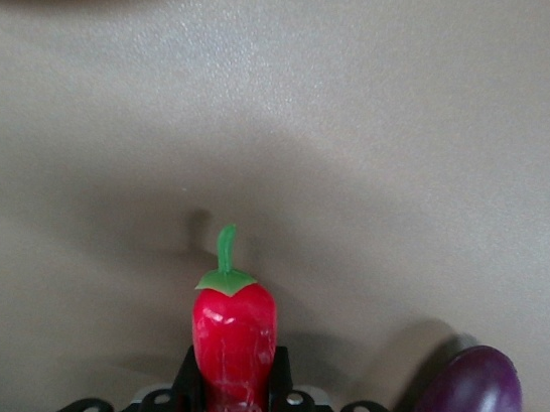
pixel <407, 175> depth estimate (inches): 6
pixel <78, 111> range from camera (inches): 5
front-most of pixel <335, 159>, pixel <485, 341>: pixel <335, 159>
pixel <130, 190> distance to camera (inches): 5
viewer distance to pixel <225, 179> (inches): 5
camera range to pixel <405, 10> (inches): 5
